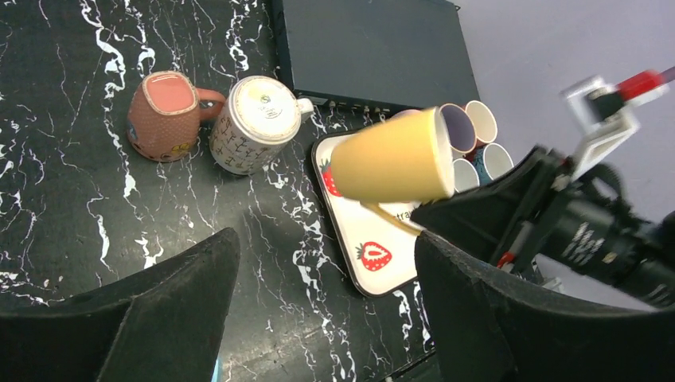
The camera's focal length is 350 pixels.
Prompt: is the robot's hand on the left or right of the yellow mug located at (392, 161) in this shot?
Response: left

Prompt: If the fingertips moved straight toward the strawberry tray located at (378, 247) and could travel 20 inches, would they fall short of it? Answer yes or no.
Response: no

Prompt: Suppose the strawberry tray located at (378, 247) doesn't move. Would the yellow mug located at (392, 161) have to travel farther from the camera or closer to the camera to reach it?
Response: farther

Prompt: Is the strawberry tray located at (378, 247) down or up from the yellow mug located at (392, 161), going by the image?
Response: down

